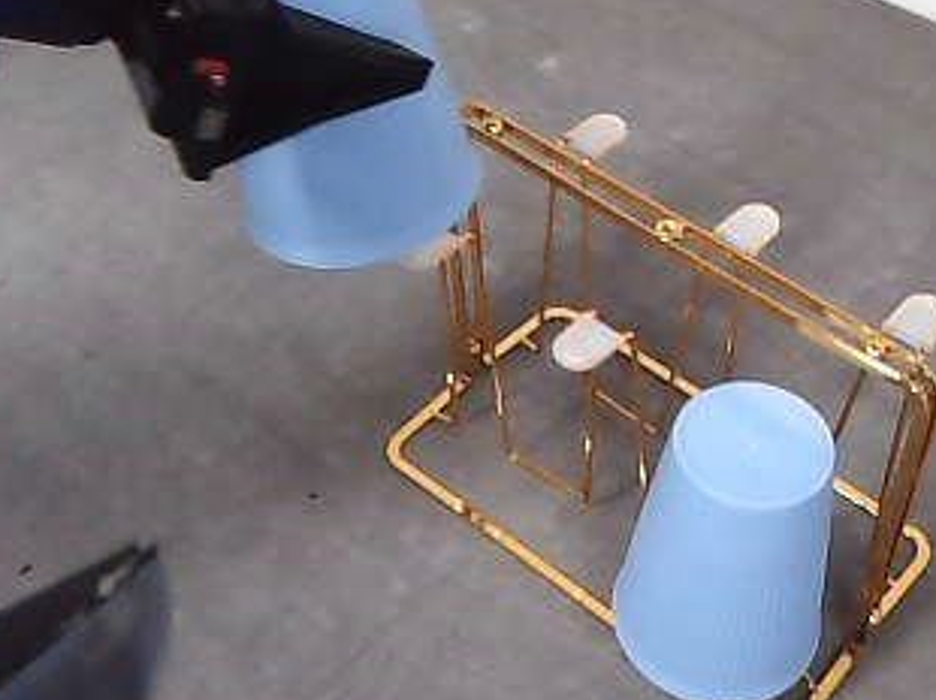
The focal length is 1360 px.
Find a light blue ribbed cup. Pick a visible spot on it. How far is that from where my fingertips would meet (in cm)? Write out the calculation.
Where the fingertips would meet: at (626, 645), depth: about 12.3 cm
Light blue ribbed cup: at (723, 580), depth: about 46.8 cm
Ahead = object depth - fingertip depth = 46.8 - 12.3 = 34.5 cm
Right of the fingertips: about 3.6 cm
Down from the fingertips: about 6.1 cm
Total distance = sqrt(ahead^2 + right^2 + down^2) = sqrt(34.5^2 + 3.6^2 + 6.1^2) = 35.2 cm
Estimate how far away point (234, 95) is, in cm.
38.3
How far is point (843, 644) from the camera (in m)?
0.571
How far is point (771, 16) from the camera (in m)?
0.883
